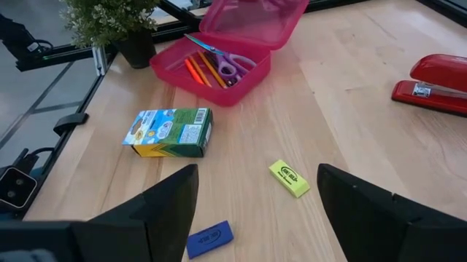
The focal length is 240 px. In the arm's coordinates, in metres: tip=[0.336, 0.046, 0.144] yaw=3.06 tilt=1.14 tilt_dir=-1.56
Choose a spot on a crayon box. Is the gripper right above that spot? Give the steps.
Crayon box: pixel (168, 131)
Where the gripper would land: below the image
Error right in the image ≈ -0.130 m
Error up in the image ≈ 0.168 m
Image right, in the arm's axes = (cos(yaw), sin(yaw)) = (cos(3.06), sin(3.06)) = (-0.997, 0.082)
Image up, in the arm's axes = (-sin(yaw), cos(yaw)) = (-0.082, -0.997)
Move = error right * image right + error up * image up = -0.130 * (-0.997, 0.082) + 0.168 * (-0.082, -0.997) = (0.116, -0.178) m
New position = tip + move = (0.336, 0.046) + (0.116, -0.178) = (0.452, -0.132) m
Length of the move = sqrt(0.116^2 + (-0.178)^2) = 0.212 m
Lined up (within 0.02 m)? 0.212 >= 0.02, so no
